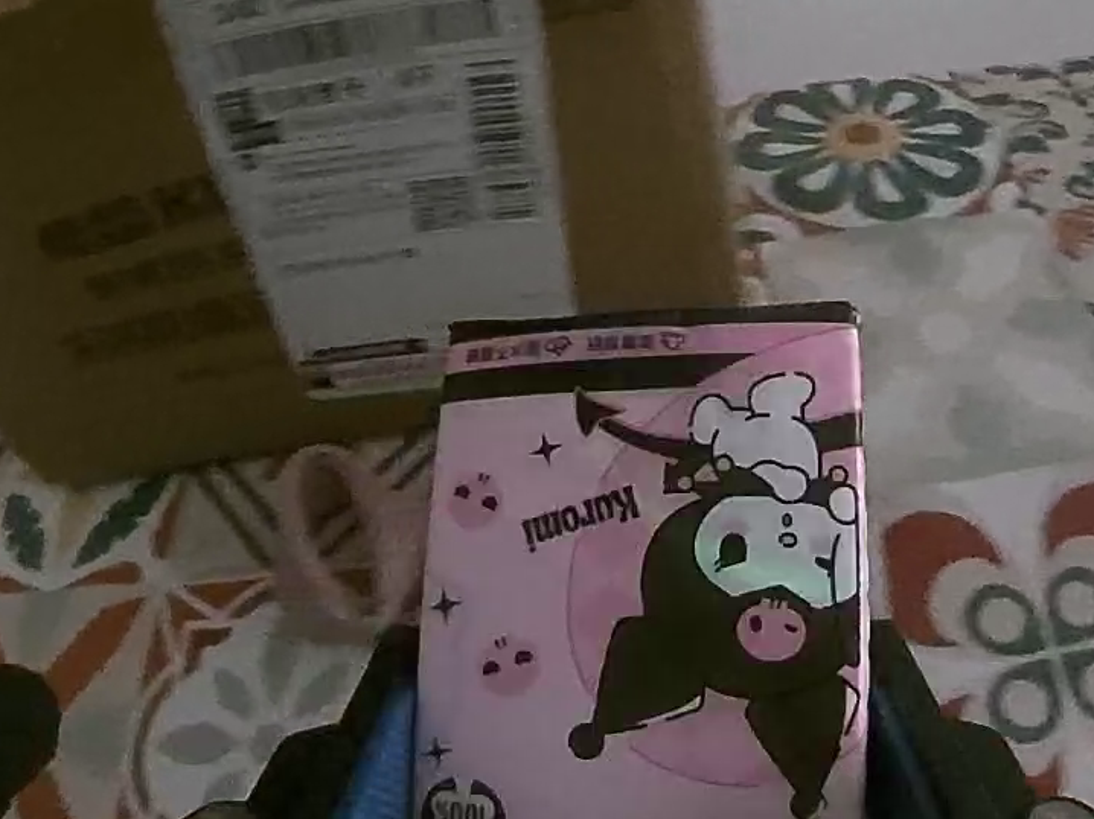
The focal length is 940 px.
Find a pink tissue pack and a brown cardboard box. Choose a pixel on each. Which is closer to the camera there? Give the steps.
Pink tissue pack: at (643, 609), depth ≈ 10.0 cm
Brown cardboard box: at (9, 156), depth ≈ 17.4 cm
Comparison: 10.0 < 17.4
Closer to the camera: pink tissue pack
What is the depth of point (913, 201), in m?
0.29
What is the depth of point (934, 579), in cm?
20.5
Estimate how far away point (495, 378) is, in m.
0.12
